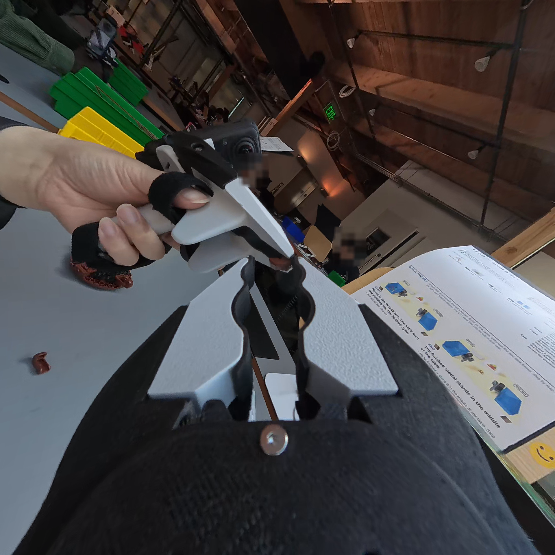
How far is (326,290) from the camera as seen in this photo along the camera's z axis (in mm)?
102

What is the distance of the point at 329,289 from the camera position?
0.335ft

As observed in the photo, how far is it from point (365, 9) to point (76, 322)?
16.428ft

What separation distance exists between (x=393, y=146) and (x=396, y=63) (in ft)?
4.719

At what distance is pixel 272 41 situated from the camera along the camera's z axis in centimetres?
410.2

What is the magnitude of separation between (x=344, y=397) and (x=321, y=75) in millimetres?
6274

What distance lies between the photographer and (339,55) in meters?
4.387

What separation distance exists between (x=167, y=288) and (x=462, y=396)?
0.505 metres

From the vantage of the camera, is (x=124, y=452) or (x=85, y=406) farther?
(x=85, y=406)

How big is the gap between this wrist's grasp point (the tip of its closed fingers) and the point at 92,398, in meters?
0.250

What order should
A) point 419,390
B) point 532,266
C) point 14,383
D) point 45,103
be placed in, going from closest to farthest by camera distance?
point 419,390, point 14,383, point 45,103, point 532,266

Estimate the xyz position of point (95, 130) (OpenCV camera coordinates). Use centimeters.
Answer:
(-40.9, -33.1, 52.4)

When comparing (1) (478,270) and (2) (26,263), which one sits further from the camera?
(1) (478,270)

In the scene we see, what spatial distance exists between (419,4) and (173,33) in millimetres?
4812

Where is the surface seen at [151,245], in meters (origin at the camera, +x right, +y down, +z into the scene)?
(-0.096, -0.025, 0.177)

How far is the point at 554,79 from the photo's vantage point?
2133 mm

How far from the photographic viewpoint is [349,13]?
137.64 inches

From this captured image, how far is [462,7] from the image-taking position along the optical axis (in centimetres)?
229.1

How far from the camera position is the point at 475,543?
0.038 m

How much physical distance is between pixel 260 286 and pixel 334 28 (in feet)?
15.158

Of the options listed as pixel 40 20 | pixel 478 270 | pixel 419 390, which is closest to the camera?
pixel 419 390

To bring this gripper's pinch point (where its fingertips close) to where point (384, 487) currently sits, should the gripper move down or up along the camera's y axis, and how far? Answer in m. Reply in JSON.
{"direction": "down", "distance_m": 0.052}

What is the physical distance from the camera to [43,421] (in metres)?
0.203

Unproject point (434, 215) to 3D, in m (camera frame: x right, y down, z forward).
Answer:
(2.985, -1.188, 4.440)

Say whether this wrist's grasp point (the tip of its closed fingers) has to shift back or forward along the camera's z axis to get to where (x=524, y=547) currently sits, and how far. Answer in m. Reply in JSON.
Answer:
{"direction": "back", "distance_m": 0.113}

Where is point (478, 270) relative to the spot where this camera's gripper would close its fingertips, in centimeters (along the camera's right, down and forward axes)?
(38.2, 0.1, 28.7)

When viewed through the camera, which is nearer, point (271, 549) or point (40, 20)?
point (271, 549)
